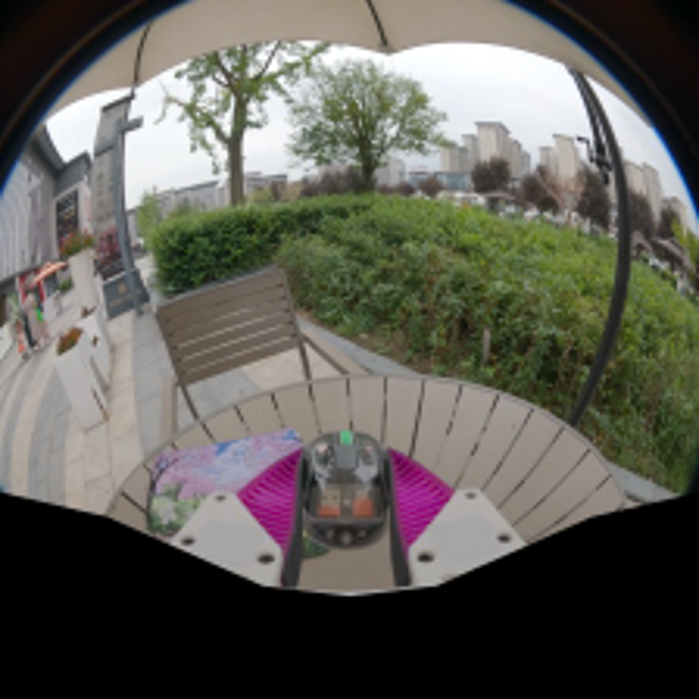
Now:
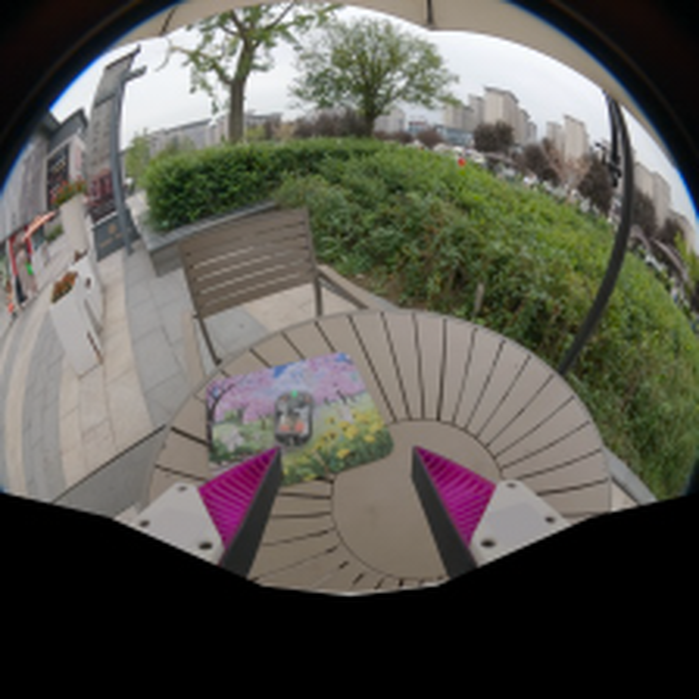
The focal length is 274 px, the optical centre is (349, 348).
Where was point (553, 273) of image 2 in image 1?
[561, 303]
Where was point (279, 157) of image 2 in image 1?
[279, 219]
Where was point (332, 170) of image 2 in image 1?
[330, 228]
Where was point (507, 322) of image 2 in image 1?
[518, 366]
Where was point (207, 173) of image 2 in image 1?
[208, 236]
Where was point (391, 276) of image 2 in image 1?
[395, 333]
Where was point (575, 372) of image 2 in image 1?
[595, 406]
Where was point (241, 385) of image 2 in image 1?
[185, 460]
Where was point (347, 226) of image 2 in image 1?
[347, 285]
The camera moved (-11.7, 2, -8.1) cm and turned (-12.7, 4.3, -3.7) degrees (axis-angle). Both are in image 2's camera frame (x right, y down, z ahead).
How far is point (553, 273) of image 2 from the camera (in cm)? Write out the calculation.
Same point in image 1: (561, 303)
Lens distortion: too large to triangulate
Estimated depth ~ 124.0 cm
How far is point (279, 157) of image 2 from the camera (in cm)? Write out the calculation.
Same point in image 1: (279, 219)
Lens distortion: too large to triangulate
Estimated depth ~ 280.1 cm
